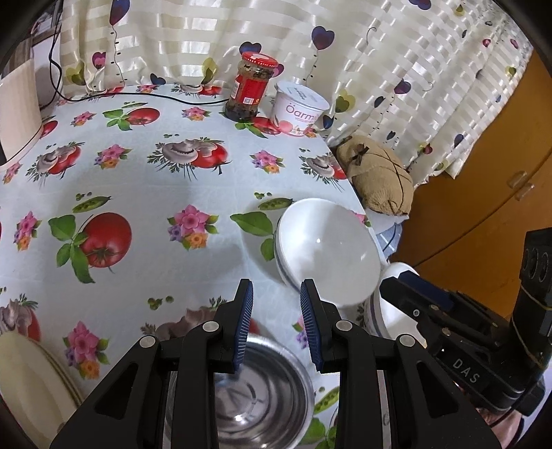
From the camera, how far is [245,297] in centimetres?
9.9

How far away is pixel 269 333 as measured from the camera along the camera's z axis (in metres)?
0.196

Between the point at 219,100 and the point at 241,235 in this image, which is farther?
the point at 219,100

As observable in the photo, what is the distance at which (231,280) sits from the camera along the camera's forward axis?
21.1 cm

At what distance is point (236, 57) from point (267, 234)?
0.379 m

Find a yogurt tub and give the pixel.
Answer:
[299, 107]

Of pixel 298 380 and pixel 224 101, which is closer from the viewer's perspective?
pixel 298 380

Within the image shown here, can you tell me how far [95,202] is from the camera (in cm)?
18.7

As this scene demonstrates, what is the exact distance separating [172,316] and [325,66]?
54.8 centimetres

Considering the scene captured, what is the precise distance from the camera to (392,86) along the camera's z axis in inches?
16.20

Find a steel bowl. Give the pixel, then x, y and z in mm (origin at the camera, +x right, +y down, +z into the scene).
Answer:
[255,391], at (-18, 150, 159)

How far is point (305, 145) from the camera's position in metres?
0.402

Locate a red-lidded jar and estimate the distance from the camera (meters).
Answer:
(254, 85), 0.302 meters

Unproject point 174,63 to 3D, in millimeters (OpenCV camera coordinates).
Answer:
(-216, -364, 313)

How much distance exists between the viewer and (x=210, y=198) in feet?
0.827

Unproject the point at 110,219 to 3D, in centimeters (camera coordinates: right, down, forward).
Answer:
(-18.4, -1.4, 18.7)

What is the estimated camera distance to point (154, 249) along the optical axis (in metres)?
0.195

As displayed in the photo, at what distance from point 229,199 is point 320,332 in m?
0.217

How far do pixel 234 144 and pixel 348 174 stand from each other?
0.381m

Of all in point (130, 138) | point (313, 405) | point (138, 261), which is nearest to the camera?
point (313, 405)
